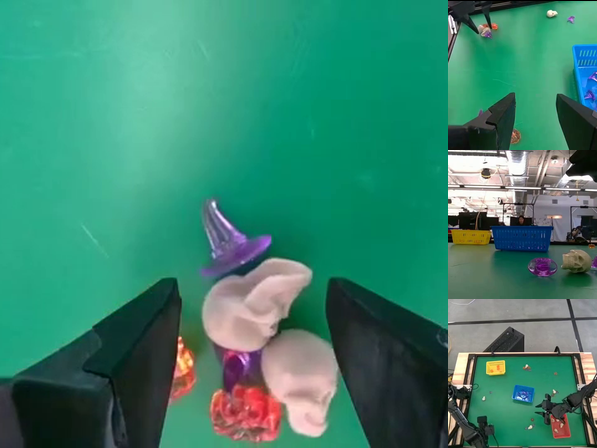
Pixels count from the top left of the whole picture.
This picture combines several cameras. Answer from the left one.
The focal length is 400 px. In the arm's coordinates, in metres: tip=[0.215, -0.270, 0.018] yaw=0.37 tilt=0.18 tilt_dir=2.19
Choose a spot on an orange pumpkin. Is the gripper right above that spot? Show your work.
Orange pumpkin: at (241, 412)
Where the gripper would land: (252, 297)
Offset right in the image ≈ -0.003 m
Offset up in the image ≈ -0.030 m
Image right, in the arm's axes = (cos(yaw), sin(yaw)) = (cos(0.37), sin(0.37)) = (0.932, 0.362)
Image up, in the arm's axes = (-sin(yaw), cos(yaw)) = (-0.362, 0.932)
Move = offset right · image right + offset up · image up = -0.003 · (0.932, 0.362) + (-0.030) · (-0.362, 0.932) = (0.008, -0.029) m
Target = tip + move = (0.215, -0.270) + (0.008, -0.029) = (0.223, -0.299) m
Distance to move = √(0.008² + (-0.029)²) = 0.030 m
Lined up (within 0.02 m)? 0.030 ≥ 0.02, so no
